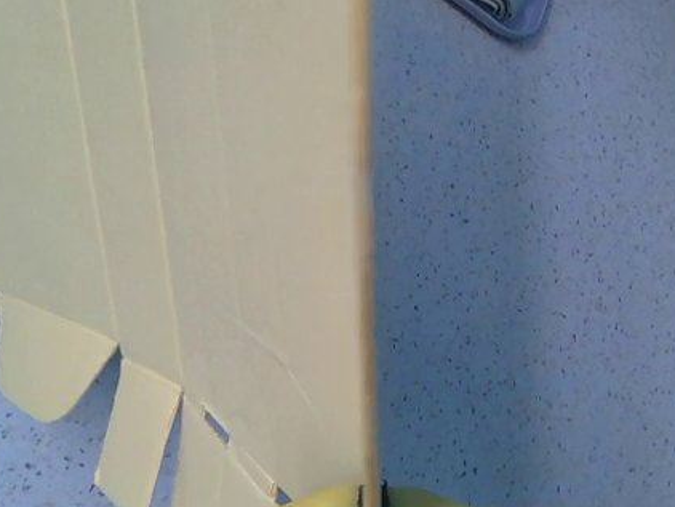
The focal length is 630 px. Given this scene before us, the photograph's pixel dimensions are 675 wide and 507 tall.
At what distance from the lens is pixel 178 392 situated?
0.607ft

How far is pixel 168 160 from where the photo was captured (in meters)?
0.166

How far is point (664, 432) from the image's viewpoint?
466 millimetres

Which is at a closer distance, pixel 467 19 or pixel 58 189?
pixel 58 189

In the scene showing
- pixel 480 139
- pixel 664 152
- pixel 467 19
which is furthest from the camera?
pixel 664 152

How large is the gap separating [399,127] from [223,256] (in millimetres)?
314

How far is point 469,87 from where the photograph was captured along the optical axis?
1.585ft

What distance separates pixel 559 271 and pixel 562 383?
85 mm

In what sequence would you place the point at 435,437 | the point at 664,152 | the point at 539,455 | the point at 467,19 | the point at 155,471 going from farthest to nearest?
the point at 664,152
the point at 467,19
the point at 539,455
the point at 435,437
the point at 155,471

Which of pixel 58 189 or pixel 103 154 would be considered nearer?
pixel 103 154

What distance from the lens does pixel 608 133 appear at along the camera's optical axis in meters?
0.537

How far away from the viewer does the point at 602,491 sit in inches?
16.73

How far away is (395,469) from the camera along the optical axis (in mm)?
368

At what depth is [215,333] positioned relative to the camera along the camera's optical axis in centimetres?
16.3

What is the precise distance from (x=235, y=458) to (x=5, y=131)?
151 mm

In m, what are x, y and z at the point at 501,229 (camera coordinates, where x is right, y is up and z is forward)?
(0.120, 0.017, 0.455)

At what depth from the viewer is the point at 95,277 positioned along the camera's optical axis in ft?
0.706

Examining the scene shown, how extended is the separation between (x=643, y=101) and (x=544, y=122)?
0.446 ft

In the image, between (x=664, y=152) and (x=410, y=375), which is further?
(x=664, y=152)

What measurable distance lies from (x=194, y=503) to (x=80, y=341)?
84 mm

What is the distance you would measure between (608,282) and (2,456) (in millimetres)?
425

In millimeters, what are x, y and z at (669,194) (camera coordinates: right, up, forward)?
(298, 53, 549)

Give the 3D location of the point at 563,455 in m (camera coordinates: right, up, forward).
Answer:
(0.157, -0.140, 0.420)
